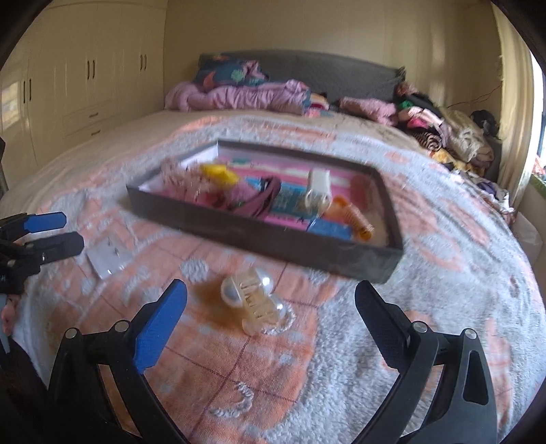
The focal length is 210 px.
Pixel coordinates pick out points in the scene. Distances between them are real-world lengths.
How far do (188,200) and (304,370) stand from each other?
19.7cm

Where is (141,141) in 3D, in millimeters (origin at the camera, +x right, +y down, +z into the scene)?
(-431, -275, 561)

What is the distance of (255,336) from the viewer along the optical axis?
13.1 centimetres

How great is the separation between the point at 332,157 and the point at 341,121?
94.5 cm

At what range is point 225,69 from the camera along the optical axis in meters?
1.167

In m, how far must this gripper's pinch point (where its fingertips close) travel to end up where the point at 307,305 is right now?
0.043

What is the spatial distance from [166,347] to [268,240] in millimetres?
118

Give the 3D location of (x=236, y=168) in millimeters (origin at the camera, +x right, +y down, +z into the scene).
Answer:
(-60, -96, 350)

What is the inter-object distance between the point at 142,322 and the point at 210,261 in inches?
4.37

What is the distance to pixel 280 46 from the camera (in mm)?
1623

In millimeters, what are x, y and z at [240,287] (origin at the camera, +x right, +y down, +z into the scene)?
(-20, 41, 133)

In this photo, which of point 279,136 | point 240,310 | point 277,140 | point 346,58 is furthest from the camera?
point 346,58

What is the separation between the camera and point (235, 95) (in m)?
1.215

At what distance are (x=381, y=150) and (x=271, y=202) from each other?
0.535 m

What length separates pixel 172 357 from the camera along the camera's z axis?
0.356 feet

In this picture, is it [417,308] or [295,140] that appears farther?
[295,140]

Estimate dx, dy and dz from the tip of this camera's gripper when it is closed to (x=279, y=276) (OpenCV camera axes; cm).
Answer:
(0.6, 0.6, 4.1)

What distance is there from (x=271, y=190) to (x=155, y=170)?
166 millimetres

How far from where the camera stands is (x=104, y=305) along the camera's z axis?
0.416 feet

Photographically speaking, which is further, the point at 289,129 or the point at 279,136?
the point at 289,129

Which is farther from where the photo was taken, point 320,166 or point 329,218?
point 320,166

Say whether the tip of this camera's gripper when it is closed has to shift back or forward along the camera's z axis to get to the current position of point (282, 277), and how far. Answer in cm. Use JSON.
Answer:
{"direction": "forward", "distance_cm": 4.0}

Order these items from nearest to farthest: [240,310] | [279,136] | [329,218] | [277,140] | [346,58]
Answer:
[240,310]
[329,218]
[277,140]
[279,136]
[346,58]

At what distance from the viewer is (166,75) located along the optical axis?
2069mm

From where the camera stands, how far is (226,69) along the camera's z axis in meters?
1.168

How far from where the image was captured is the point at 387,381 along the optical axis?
0.317ft

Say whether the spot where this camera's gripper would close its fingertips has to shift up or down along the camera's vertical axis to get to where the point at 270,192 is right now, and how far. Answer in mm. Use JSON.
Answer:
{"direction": "up", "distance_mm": 73}
